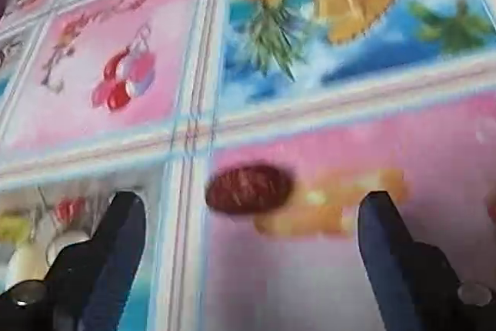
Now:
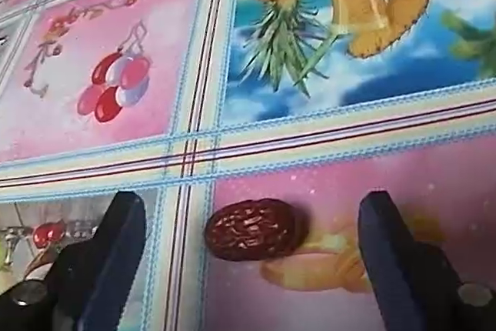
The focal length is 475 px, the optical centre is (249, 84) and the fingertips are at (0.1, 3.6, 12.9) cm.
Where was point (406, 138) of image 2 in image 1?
[377, 109]
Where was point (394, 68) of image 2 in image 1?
[366, 52]
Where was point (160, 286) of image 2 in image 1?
[168, 245]
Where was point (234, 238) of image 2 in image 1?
[232, 198]
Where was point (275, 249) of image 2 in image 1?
[266, 205]
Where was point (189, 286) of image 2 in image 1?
[194, 242]
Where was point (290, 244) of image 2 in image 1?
[279, 200]
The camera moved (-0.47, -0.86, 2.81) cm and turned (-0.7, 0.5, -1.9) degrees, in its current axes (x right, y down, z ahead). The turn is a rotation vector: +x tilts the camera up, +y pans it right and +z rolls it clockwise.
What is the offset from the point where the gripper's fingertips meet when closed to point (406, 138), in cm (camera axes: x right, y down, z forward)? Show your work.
Match in image 1: (377, 109)
Lens distortion: too large to triangulate
Depth by eye ~ 14.7 cm
Right of the camera ~ 5.1 cm
Down from the camera ~ 1.7 cm
Offset = (right, down, depth) - fingertips = (5.1, 1.7, 14.7) - (0.1, 3.6, 12.9) = (5.0, -1.9, 1.8) cm
Between the fingers? no
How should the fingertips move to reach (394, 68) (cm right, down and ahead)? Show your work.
Match in image 1: (366, 52)
Lens distortion: too large to triangulate
Depth by eye ~ 16.8 cm
Right of the camera ~ 5.3 cm
Down from the camera ~ -0.6 cm
Offset = (right, down, depth) - fingertips = (5.3, -0.6, 16.8) - (0.1, 3.6, 12.9) = (5.2, -4.2, 3.9) cm
Between the fingers? no
